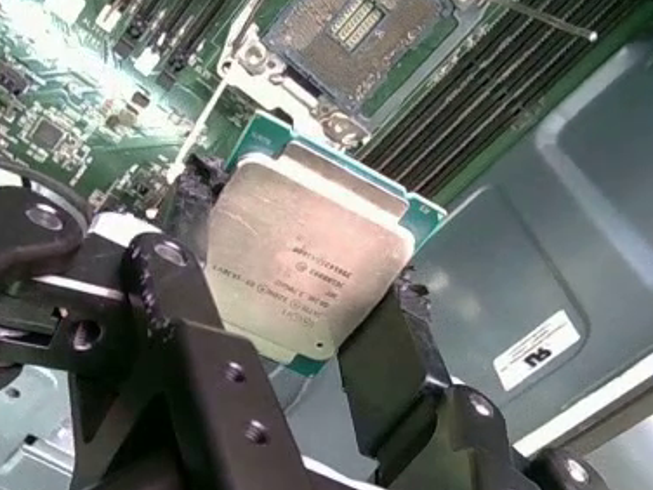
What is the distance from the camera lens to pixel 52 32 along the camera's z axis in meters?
0.276

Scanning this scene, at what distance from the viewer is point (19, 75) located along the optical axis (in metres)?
0.283

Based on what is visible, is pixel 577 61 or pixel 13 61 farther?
pixel 577 61

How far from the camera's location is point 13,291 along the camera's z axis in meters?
0.096

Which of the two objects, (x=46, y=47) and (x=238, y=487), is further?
(x=46, y=47)

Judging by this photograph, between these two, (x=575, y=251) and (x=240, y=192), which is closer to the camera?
(x=240, y=192)

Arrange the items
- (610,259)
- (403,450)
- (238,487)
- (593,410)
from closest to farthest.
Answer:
(238,487)
(403,450)
(593,410)
(610,259)

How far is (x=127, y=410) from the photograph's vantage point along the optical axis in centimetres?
9.6

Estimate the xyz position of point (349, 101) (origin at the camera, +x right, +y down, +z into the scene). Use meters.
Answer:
(0.009, -0.060, 0.300)

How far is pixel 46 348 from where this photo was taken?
0.339 ft

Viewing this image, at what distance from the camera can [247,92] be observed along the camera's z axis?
0.285 m

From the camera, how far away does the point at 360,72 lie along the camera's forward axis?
0.967ft

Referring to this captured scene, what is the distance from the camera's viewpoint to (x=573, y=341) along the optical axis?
9.07 inches

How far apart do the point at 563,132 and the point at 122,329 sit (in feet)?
0.807

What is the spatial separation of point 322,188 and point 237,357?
5.8cm

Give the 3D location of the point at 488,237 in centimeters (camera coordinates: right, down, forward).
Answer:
(6.7, -0.3, 29.9)

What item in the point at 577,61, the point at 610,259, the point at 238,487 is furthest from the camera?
the point at 577,61

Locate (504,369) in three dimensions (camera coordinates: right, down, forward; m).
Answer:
(0.061, 0.044, 0.245)

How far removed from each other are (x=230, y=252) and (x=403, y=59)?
6.96 inches

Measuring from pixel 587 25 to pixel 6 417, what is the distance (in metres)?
0.289

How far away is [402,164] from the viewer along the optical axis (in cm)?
31.8

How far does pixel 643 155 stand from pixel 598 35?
6.3cm

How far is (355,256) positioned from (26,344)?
0.070 meters
